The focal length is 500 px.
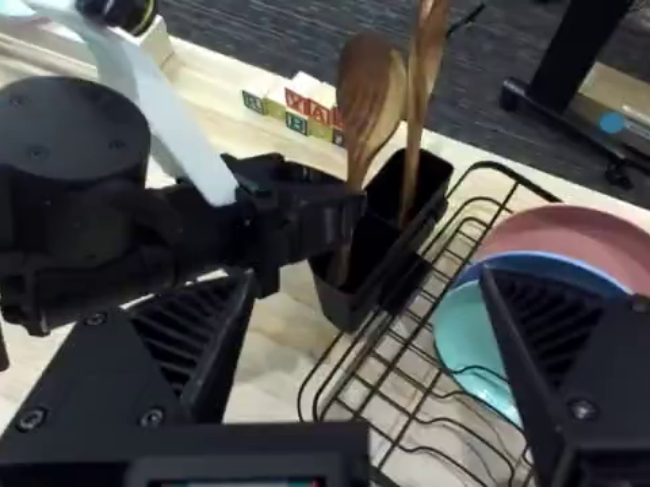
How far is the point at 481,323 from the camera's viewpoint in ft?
1.381

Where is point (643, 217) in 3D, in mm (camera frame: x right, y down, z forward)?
(380, -32, 564)

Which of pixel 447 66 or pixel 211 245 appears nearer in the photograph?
pixel 211 245

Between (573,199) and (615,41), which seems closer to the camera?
(573,199)

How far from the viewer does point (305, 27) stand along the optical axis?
2.050m

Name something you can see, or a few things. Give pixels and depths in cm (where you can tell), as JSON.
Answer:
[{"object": "rack", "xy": [370, 365], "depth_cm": 47.4}, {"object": "spoon", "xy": [369, 87]}, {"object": "holder", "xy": [390, 257], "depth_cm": 38.8}]

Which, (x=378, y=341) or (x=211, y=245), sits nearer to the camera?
(x=211, y=245)

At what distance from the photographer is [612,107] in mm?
1672

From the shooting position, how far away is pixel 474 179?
58.0cm

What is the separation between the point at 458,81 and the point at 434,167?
1608mm

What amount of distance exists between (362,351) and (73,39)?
48.4cm

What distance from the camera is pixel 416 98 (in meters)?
0.425

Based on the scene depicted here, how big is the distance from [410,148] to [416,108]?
3.4cm

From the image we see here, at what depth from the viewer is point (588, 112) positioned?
172.6 cm

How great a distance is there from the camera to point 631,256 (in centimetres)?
39.0

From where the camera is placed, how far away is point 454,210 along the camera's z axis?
55.7cm

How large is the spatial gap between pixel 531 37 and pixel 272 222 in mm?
2149

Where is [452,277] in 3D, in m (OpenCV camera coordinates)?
(0.135, 0.036, 0.512)
